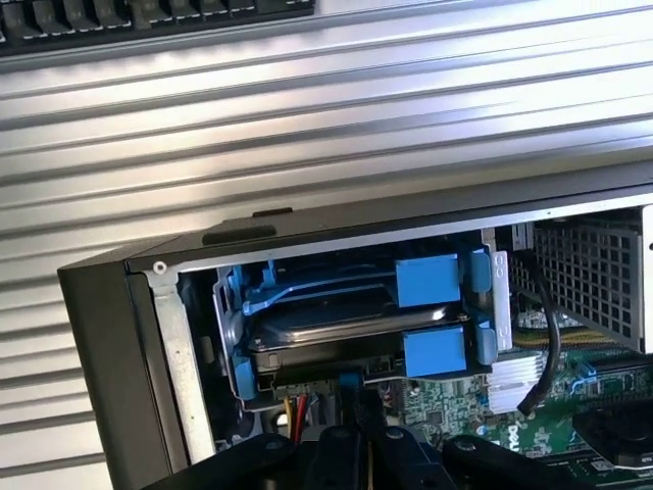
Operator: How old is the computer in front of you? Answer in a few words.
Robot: I can't tell from the photo.
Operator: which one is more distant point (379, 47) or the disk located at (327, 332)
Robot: point (379, 47)
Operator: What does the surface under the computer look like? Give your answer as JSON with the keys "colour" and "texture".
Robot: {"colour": "silver", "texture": "ridged"}
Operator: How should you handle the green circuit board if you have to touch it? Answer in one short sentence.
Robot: Touch it only by its edges, with the power off and static discharged.
